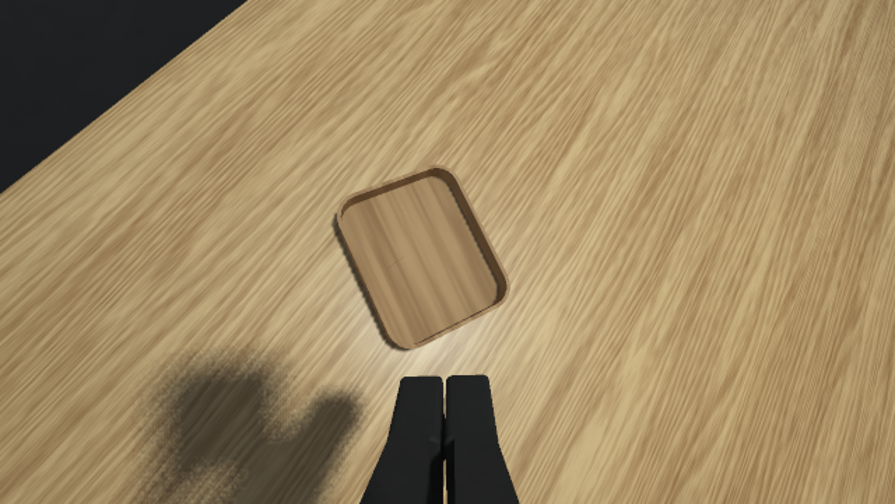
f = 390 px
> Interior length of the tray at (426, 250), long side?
approx. 8.9 cm
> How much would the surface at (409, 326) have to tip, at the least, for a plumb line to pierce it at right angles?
approx. 0 degrees
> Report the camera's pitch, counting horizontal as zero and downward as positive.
approx. 71 degrees
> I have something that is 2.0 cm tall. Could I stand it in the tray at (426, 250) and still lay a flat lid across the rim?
no
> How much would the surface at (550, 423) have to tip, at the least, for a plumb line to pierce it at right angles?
approx. 0 degrees
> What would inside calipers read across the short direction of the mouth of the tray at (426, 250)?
approx. 7.2 cm
